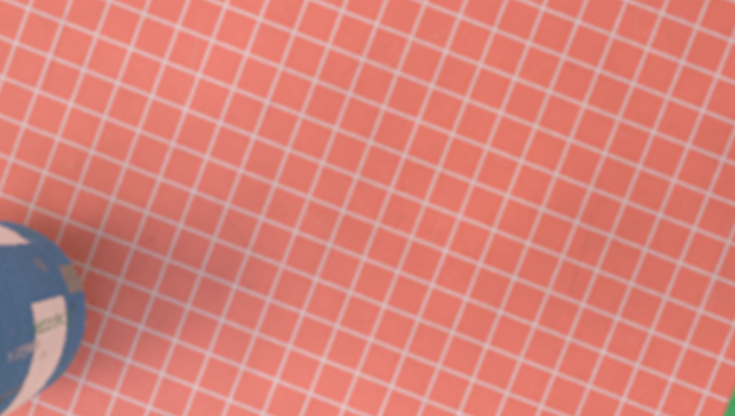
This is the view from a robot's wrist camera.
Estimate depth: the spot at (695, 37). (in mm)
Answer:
317 mm
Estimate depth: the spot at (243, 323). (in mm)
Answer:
300 mm
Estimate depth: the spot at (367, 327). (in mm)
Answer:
304 mm
